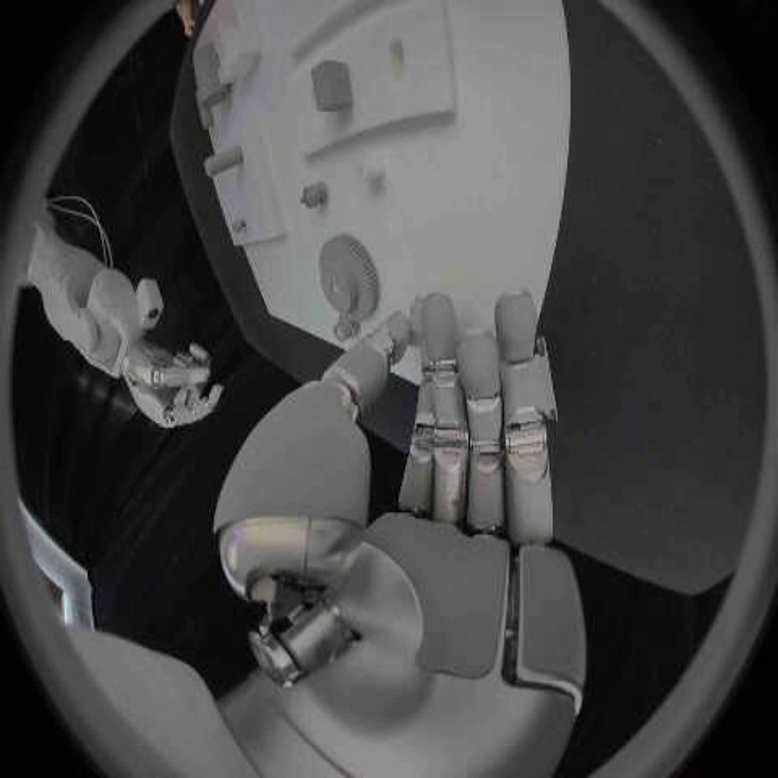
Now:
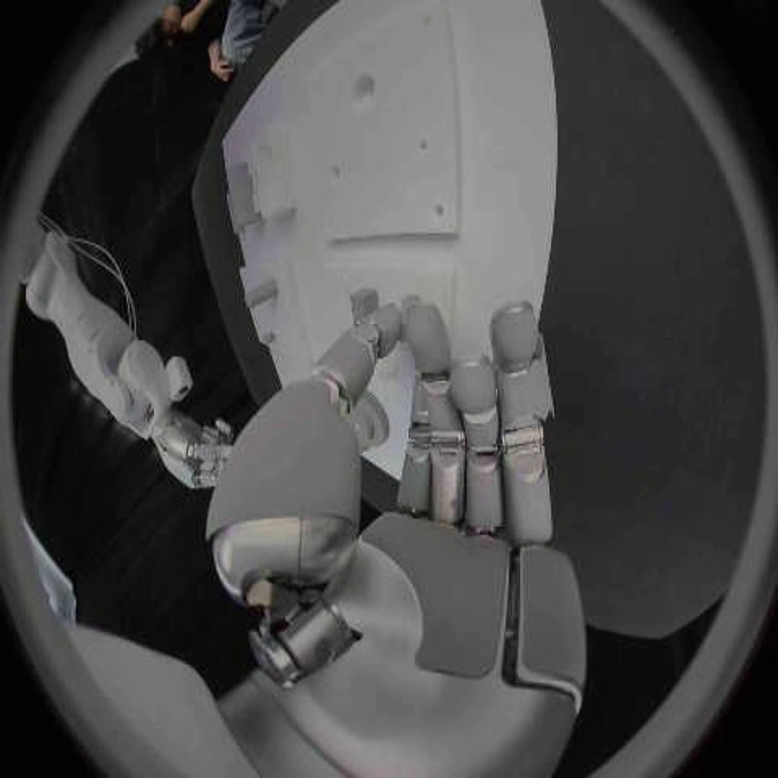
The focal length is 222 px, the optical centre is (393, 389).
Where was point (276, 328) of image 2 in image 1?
[246, 212]
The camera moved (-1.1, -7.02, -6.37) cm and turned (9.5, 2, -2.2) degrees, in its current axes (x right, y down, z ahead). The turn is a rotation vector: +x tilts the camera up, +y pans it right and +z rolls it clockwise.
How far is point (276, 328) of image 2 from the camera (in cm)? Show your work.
Same point in image 1: (246, 212)
Lens distortion: too large to triangulate
Depth by eye ≈ 27.0 cm
